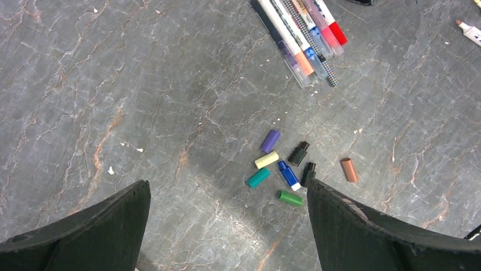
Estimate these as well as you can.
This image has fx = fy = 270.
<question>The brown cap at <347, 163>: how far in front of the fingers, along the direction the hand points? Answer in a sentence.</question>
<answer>The along-axis distance from the fingertips to the brown cap at <347, 163> works out to 129 mm.</answer>
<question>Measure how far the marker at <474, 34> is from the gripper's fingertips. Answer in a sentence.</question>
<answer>Right now, the marker at <474, 34> is 411 mm from the gripper tips.</answer>
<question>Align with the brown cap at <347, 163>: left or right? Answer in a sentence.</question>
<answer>Compared with the jaws, the brown cap at <347, 163> is off to the right.</answer>
